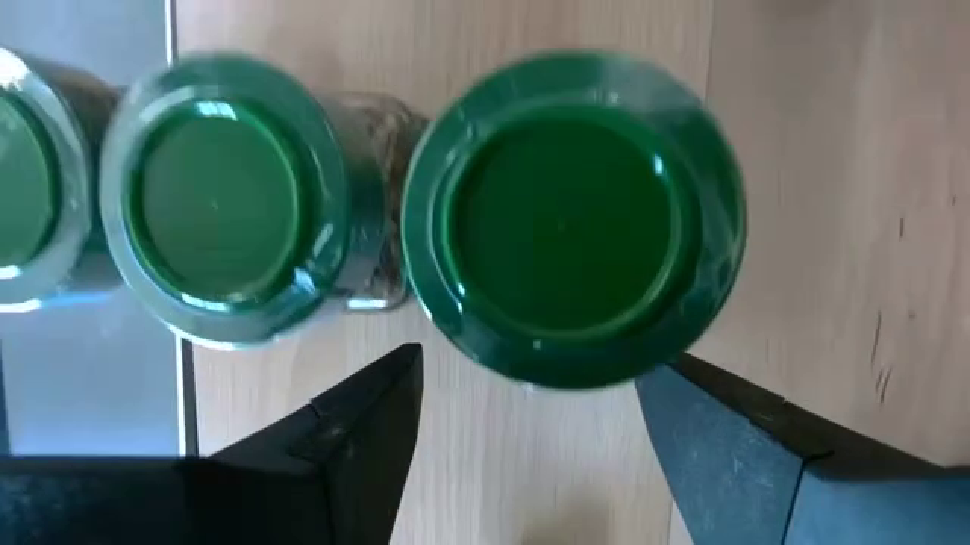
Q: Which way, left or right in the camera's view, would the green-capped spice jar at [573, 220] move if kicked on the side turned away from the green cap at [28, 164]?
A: left
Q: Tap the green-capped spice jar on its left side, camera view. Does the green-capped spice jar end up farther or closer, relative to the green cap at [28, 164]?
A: farther
